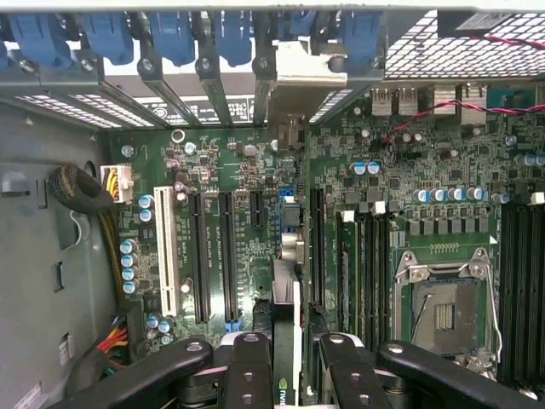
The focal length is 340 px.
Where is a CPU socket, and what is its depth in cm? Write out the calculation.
Location: (447, 311)
Opposite edges: (393, 312), (495, 309)
Apparent span = √((495 - 393)² + (312 - 309)²) = 102 px
Actual span ≈ 7.8 cm
Distance = focal length × actual span / apparent span = 340 × 7.8 / 102 = 26.0 cm
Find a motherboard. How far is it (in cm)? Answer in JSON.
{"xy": [247, 162], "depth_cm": 23.0}
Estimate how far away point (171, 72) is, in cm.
11.8
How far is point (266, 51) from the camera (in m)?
0.117
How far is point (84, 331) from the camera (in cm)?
19.3
